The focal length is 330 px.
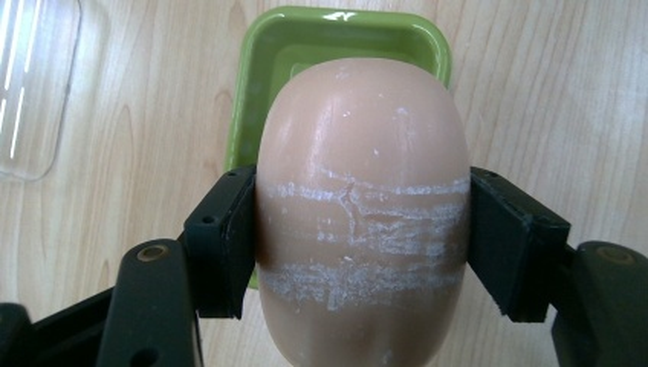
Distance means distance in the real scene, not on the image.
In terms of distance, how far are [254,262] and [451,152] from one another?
0.055 metres

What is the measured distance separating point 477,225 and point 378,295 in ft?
0.101

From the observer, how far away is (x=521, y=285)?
6.8 cm

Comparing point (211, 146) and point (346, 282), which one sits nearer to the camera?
point (346, 282)

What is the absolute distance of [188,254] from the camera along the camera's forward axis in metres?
0.068

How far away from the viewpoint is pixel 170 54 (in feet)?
0.633

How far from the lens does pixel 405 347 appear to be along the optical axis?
3.03 inches

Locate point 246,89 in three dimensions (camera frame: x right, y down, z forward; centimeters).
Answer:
(-3.5, -4.2, 14.9)

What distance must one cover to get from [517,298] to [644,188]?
137 mm

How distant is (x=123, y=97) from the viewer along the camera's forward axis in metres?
0.200

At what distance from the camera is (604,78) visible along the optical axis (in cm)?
15.3

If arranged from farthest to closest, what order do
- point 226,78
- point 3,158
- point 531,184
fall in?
point 3,158 > point 226,78 > point 531,184

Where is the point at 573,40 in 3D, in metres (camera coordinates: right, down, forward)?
(0.118, -0.068, 0.155)

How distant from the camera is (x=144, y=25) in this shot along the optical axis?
0.640ft

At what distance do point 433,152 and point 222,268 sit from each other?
0.052 meters

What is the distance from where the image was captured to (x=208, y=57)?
0.188 metres

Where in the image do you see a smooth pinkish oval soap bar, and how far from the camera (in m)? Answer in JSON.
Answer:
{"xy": [362, 207], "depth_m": 0.071}

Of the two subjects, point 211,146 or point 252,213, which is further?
point 211,146
